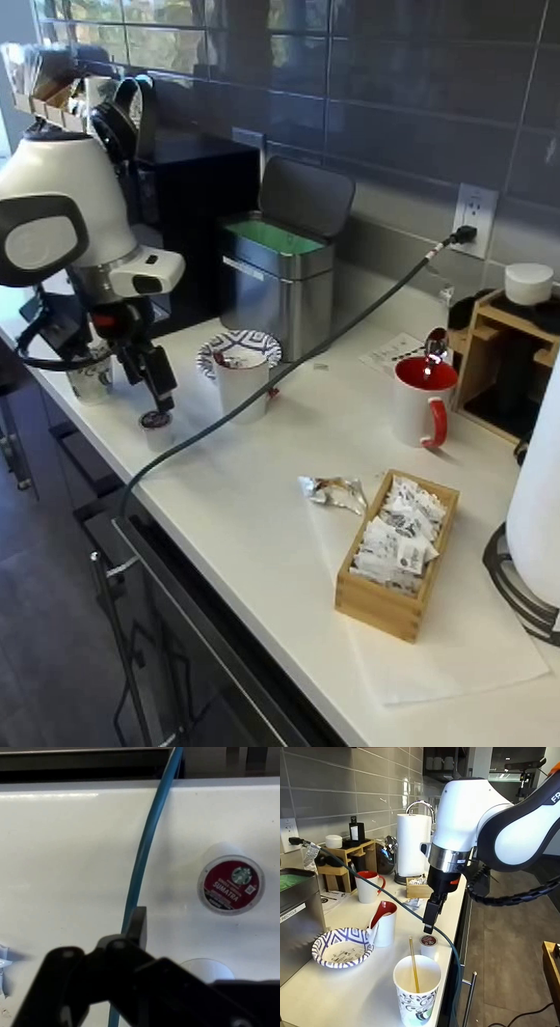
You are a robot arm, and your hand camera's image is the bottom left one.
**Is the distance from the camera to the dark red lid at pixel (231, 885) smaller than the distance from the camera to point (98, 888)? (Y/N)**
Y

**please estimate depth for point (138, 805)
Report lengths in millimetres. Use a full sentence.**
The estimated depth of point (138, 805) from the camera is 225 millimetres.

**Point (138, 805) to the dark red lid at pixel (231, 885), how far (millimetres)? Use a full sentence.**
The direct distance between point (138, 805) and the dark red lid at pixel (231, 885) works out to 95 millimetres.

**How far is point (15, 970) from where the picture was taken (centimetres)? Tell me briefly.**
The depth of point (15, 970) is 32.9 centimetres.

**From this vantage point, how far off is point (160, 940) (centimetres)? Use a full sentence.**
Seen from the camera, point (160, 940) lies at a depth of 28.3 centimetres.

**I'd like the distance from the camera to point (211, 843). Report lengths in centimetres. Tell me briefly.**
Measured from the camera, point (211, 843) is 22.9 centimetres away.

